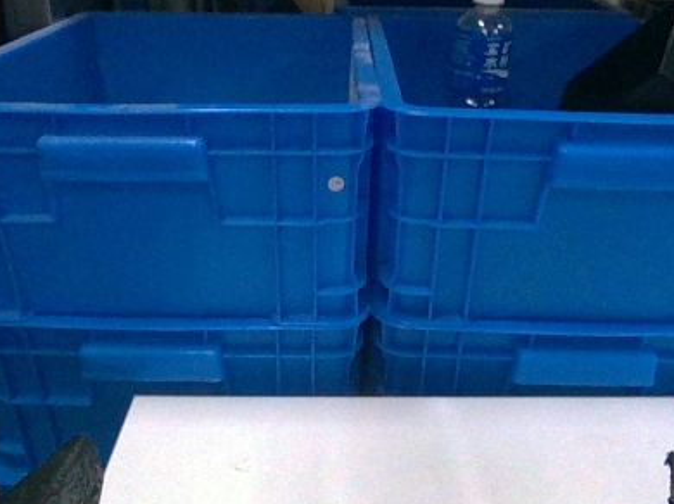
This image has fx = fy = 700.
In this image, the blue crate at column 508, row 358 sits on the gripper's right.
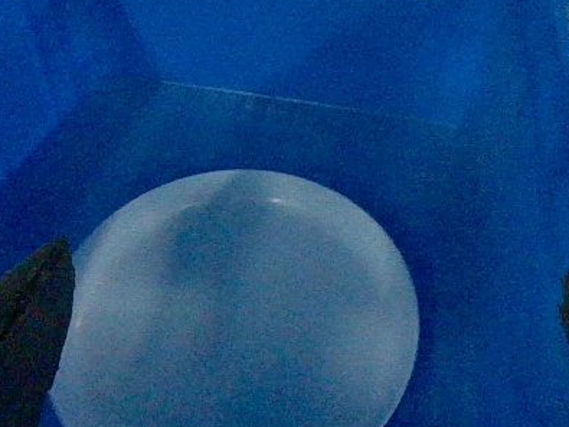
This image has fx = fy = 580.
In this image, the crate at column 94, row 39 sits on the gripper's left.
